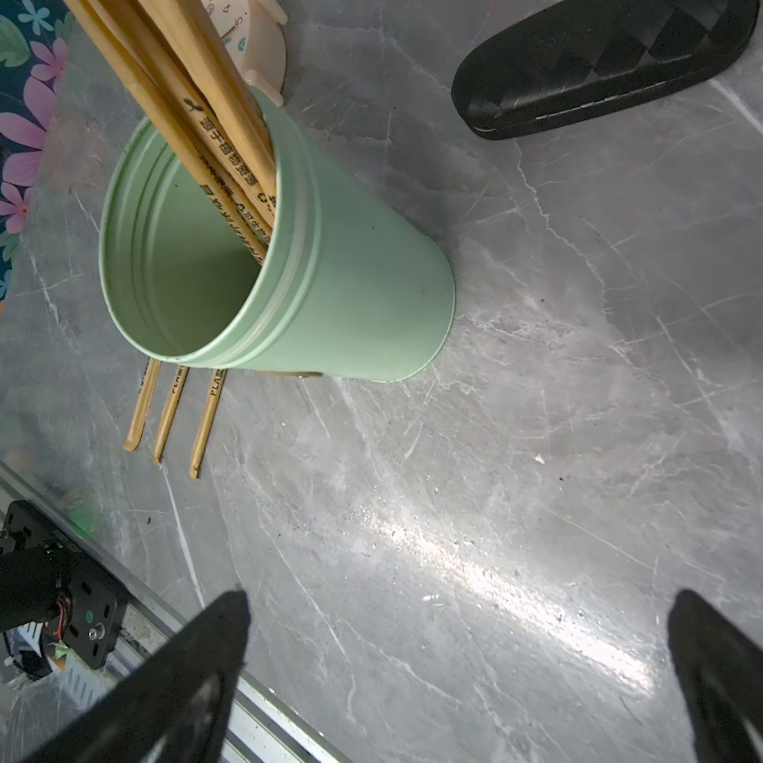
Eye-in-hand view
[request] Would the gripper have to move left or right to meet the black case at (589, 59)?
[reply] Easy: right.
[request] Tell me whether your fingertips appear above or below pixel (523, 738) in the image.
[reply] The fingertips appear above pixel (523, 738) in the image.
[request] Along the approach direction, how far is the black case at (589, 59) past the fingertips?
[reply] Estimated 213 mm.
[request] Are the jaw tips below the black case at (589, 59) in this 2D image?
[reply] Yes.
